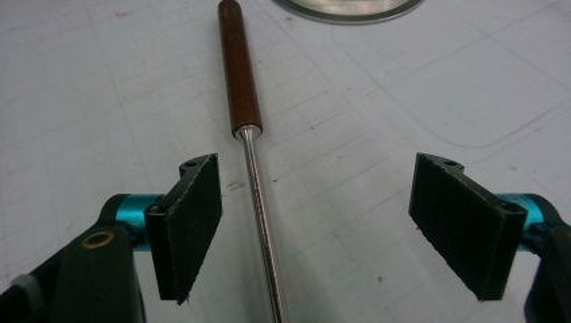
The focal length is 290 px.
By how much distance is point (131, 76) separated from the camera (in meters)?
0.201

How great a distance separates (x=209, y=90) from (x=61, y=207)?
0.347 feet

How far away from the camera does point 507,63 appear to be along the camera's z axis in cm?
19.8

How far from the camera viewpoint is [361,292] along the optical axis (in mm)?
129

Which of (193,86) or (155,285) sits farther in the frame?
(193,86)

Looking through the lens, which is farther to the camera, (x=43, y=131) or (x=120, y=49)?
(x=120, y=49)

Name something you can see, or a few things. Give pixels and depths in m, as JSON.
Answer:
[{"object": "thin metal shaft", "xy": [260, 217], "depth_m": 0.144}]

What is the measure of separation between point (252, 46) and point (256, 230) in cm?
13.7

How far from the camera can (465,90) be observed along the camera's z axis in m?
0.187

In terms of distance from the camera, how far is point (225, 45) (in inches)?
7.57

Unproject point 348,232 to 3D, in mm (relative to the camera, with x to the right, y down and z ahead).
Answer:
(31, 35, 143)

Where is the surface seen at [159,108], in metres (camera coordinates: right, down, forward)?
(-0.080, -0.034, 0.186)

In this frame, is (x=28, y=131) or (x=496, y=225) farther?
(x=28, y=131)

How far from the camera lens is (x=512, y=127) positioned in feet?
0.563

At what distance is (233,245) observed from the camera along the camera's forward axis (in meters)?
0.141

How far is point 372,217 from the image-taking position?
0.146m

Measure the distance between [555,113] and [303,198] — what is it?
0.534 ft

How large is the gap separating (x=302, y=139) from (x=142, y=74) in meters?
0.123
